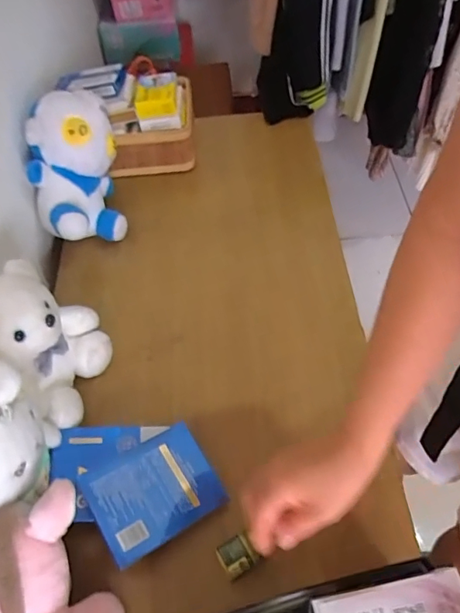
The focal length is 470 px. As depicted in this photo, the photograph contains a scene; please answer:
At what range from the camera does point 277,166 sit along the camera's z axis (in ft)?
3.146

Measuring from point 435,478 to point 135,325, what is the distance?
0.498 metres

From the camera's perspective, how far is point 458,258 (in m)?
0.381

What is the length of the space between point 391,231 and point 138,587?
4.394 ft

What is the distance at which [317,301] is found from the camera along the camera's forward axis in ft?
2.616

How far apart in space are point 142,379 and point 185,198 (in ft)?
1.309

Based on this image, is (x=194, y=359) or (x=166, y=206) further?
(x=166, y=206)

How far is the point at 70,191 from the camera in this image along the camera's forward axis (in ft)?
2.652

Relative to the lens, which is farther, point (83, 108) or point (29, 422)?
point (83, 108)

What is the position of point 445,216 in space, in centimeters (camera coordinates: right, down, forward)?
(16.1, -6.6, 36.4)

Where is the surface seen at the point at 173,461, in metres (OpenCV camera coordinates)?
(-0.072, 0.197, 0.581)

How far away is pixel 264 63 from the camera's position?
1.077 m

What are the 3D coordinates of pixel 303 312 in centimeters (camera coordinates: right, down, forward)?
(12.3, 1.2, 79.1)

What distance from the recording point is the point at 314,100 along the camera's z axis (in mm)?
1096

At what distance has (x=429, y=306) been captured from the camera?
1.304 ft

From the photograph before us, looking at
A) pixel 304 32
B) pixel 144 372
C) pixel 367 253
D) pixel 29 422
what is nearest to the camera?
pixel 29 422

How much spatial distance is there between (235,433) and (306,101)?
792 millimetres

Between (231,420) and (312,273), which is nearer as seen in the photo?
(231,420)

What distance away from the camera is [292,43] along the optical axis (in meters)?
1.053

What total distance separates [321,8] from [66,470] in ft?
3.286

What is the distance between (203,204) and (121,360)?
0.368 meters

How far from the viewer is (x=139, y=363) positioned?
72.0 cm

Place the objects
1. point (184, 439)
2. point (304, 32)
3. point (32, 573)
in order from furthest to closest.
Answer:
point (304, 32)
point (184, 439)
point (32, 573)
